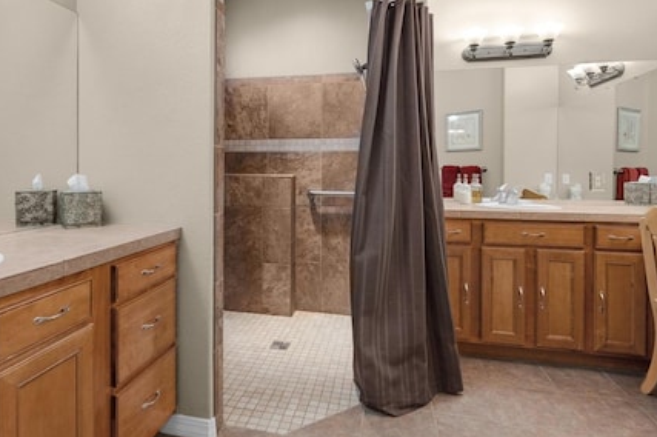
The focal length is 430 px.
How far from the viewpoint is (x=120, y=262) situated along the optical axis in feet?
4.59

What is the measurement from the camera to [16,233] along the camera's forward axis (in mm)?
1502

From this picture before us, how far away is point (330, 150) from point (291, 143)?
12.4 inches

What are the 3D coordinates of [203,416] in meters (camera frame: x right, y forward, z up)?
(-0.54, 1.85, -0.83)

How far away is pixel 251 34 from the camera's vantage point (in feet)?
11.1

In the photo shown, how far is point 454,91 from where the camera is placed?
308 cm

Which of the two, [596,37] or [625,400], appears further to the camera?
[596,37]

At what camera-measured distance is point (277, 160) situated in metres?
3.39

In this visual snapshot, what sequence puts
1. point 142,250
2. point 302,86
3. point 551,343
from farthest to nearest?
point 302,86 → point 551,343 → point 142,250

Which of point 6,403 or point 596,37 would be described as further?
point 596,37

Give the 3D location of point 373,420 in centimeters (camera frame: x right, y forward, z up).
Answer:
(19, 206, -91)

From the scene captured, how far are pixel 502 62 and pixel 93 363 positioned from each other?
3.05m

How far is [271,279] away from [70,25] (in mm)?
2206

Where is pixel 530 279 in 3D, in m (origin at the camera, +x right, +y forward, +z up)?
(1.13, 2.58, -0.33)

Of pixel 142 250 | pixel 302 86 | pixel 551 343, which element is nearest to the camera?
pixel 142 250

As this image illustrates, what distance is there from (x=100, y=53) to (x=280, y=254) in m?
1.97

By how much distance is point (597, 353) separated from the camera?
8.58 feet

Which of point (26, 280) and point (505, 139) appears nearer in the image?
point (26, 280)

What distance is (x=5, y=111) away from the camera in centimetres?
156

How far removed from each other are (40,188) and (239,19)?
7.67 ft

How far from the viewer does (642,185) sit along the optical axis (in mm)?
2966

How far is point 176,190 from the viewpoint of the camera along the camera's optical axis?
1788mm

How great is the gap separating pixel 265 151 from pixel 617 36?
8.56 ft
